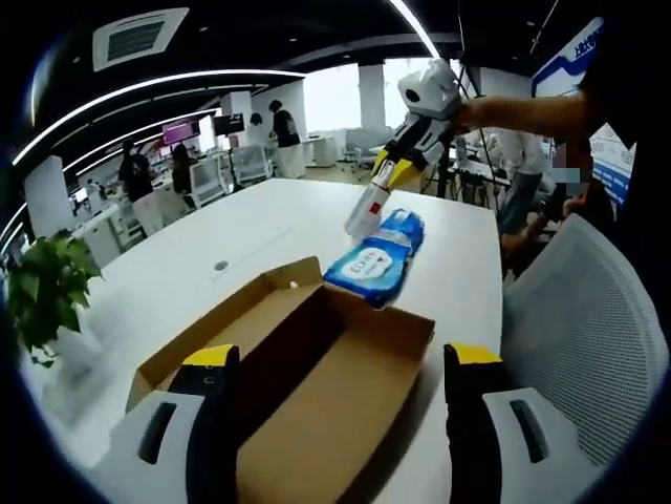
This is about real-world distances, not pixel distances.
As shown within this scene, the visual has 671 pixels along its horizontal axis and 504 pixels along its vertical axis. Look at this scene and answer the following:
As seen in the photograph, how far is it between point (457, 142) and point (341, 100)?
4.987m

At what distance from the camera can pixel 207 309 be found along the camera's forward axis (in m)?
0.367

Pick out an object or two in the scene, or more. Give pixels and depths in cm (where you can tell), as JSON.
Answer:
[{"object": "box", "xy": [315, 389], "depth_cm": 24.2}, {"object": "clear plastic bottle", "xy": [363, 214]}, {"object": "blue soft pack", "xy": [375, 252], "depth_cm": 44.4}]

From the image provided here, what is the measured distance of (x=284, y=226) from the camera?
2.135 feet

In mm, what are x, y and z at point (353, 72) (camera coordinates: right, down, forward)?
(254, -4279, 4116)

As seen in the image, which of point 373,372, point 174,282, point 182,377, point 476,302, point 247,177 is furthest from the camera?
point 247,177

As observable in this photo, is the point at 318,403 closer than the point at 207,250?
Yes

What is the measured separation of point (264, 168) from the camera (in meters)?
3.123

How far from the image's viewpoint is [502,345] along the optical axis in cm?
27.4

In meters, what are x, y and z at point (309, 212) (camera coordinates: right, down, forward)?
(-0.112, -0.125, 0.731)

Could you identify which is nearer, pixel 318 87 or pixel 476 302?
pixel 476 302

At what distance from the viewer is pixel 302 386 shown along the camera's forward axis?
244 millimetres

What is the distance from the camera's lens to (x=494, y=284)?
380mm

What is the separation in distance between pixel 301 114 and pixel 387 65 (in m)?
2.682

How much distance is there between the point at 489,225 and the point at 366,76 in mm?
5296

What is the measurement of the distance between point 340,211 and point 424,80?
1.744ft

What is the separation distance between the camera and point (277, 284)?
1.211ft

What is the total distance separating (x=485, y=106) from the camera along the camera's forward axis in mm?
242
